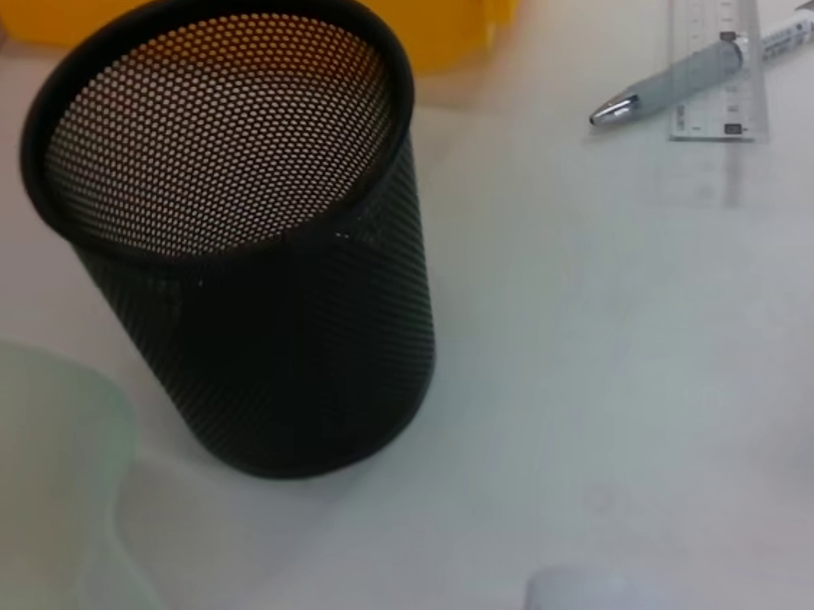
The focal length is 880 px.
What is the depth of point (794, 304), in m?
0.254
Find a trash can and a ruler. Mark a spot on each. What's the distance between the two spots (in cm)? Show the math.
Trash can: at (219, 156), depth: about 23.9 cm
Ruler: at (716, 48), depth: about 30.3 cm
Gap across the image: about 16.6 cm
Depth gap = 30.3 - 23.9 = 6.4 cm
Total distance = sqrt(gap across the image^2 + depth gap^2) = sqrt(16.6^2 + 6.4^2) = 17.8 cm
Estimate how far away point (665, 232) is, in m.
0.275
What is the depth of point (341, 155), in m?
0.238
